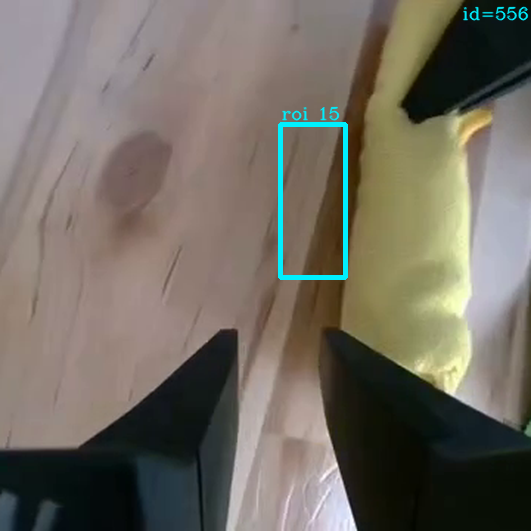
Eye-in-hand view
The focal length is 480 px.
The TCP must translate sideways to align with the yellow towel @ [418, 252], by 0.05 meters right.
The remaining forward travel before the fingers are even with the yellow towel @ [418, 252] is 0.06 meters.
